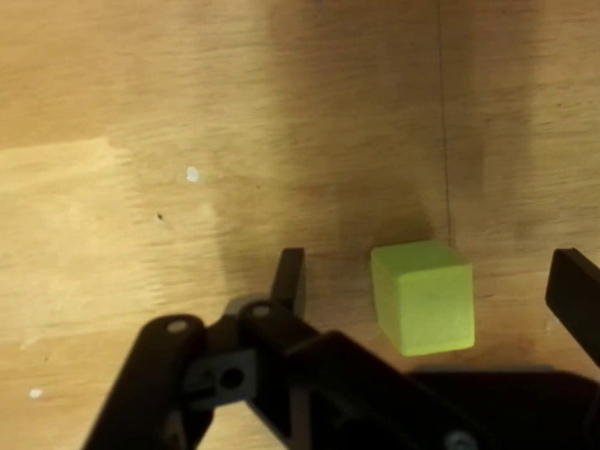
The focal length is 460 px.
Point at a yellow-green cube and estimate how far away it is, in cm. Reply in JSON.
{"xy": [427, 304], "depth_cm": 16.1}
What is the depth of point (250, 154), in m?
0.17
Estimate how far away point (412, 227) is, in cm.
18.4
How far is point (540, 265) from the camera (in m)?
0.19
